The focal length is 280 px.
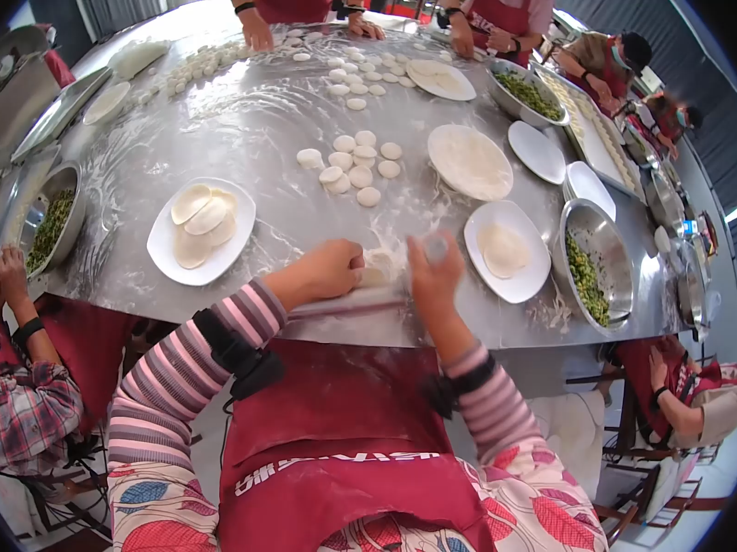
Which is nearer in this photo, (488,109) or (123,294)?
(123,294)

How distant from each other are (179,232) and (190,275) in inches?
3.08

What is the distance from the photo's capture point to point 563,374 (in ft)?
4.000

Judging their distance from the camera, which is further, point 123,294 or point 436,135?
point 436,135

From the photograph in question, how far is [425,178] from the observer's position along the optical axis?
19.46 inches

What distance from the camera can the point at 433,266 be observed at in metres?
0.322

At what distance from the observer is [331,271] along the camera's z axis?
311 millimetres

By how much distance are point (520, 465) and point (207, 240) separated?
52.2 centimetres

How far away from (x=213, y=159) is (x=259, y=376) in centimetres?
41.0

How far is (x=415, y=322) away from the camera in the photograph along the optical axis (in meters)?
0.411

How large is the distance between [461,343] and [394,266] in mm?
160

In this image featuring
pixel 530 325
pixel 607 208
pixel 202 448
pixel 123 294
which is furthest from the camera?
pixel 202 448

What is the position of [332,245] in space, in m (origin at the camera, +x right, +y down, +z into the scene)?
(-0.041, -0.035, 0.320)

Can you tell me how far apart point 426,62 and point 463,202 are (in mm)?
444

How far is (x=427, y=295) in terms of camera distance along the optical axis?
32.5 centimetres

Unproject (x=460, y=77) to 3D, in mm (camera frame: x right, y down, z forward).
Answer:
(256, -539, 602)

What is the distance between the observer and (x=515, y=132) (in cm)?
58.2

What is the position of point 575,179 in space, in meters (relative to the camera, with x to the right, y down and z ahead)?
(0.508, -0.235, 0.523)

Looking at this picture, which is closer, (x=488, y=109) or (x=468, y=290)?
(x=468, y=290)

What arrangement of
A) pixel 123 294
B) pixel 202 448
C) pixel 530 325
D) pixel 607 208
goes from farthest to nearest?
pixel 202 448, pixel 607 208, pixel 530 325, pixel 123 294

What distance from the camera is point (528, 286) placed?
0.458m

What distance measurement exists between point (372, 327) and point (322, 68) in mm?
630

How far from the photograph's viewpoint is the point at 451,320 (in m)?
0.333
